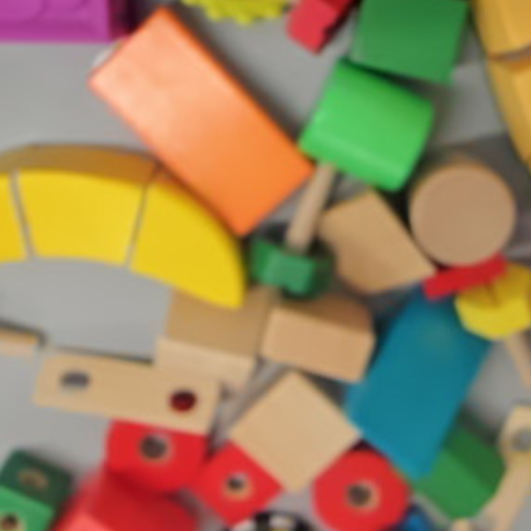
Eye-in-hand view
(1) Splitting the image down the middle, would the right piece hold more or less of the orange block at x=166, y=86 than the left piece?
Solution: less
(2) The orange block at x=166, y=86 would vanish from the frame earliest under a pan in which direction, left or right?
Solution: right
